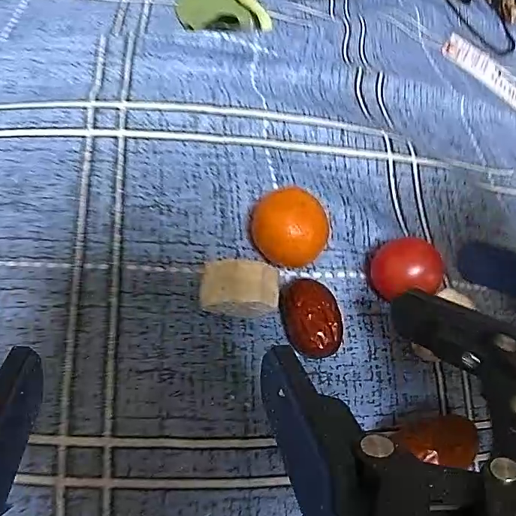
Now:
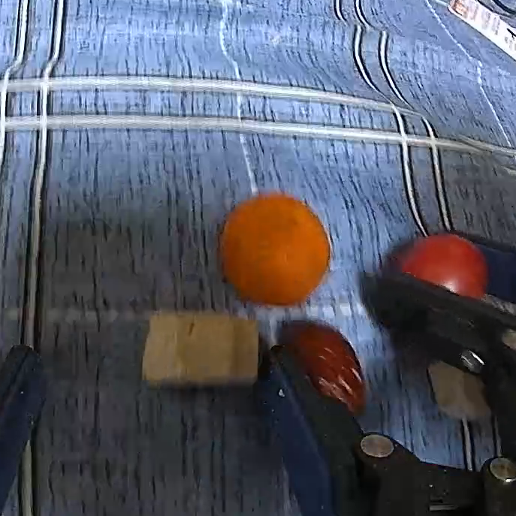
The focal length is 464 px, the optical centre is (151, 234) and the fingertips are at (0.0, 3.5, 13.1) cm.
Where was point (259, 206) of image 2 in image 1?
[278, 196]
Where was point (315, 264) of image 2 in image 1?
[317, 237]
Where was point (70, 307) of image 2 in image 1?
[144, 263]
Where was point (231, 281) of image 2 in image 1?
[258, 250]
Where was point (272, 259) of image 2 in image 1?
[287, 231]
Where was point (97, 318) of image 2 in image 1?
[163, 271]
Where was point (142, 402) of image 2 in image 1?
[195, 329]
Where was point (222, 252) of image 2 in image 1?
[252, 229]
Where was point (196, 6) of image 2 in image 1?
[233, 50]
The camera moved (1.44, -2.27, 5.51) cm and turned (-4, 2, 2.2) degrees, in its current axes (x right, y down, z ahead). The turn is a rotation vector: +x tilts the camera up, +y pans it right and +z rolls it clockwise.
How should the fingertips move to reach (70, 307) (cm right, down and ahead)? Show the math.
Same point in image 1: (144, 263)
Lens distortion: small
Without the rotation = (144, 263) rotated by (4, -2, -2.2) degrees = (128, 231)
Parallax in y = 231 - 307 = -76 px
Pixels from centre = 231 - 234 = -3 px
Depth = (focal length * move down - pixels from centre * move ahead) / parallax = (464 * (-2.27) - (-3) * 5.51) / (-76) = (-1053.28 - (-16.53)) / (-76) = -1036.75 / (-76) = 13.6 cm
Right of the camera = (x - centre x) * depth / focal length = (70 - 151) * 13.6 / 464 = -2.4 cm
Down from the camera = (y - centre y) * depth / focal length = (307 - 234) * 13.6 / 464 = 2.1 cm
From the fingertips = (right, down, depth) - fingertips = (-2.4, 2.1, 13.6) - (0.0, 3.5, 13.1) = (-2.4, -1.4, 0.5) cm
If I closed now, would that point be between the fingertips? maybe
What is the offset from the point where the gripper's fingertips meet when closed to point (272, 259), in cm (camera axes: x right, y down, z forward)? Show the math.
Same point in image 1: (287, 231)
Lens distortion: small
Without the rotation = (287, 231) rotated by (4, -2, -2.2) degrees = (269, 194)
Parallax in y = 194 - 259 = -65 px
Pixels from centre = 194 - 234 = -40 px
Depth = (focal length * move down - pixels from centre * move ahead) / parallax = (464 * (-2.27) - (-40) * 5.51) / (-65) = (-1053.28 - (-220.4)) / (-65) = -832.88 / (-65) = 12.8 cm
Right of the camera = (x - centre x) * depth / focal length = (272 - 151) * 12.8 / 464 = 3.3 cm
Down from the camera = (y - centre y) * depth / focal length = (259 - 234) * 12.8 / 464 = 0.7 cm
From the fingertips = (right, down, depth) - fingertips = (3.3, 0.7, 12.8) - (0.0, 3.5, 13.1) = (3.3, -2.8, -0.3) cm
If I closed now, would that point be between the fingertips? no
